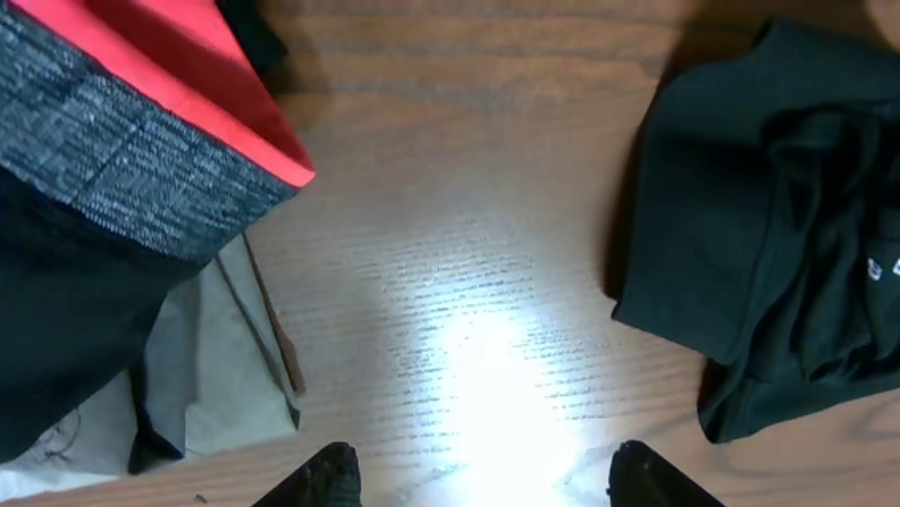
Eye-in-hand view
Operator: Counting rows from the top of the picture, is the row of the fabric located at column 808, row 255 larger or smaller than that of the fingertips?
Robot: The row number is smaller for the fabric located at column 808, row 255.
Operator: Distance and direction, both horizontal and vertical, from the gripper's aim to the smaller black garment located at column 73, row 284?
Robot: 112 mm to the left and 11 mm up to line up with the smaller black garment located at column 73, row 284.
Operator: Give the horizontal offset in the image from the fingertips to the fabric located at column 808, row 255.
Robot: Just about 148 mm to the right.
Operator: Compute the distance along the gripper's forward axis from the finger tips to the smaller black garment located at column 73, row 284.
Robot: 54 mm more.
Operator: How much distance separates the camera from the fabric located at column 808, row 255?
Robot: Looks like 235 mm.
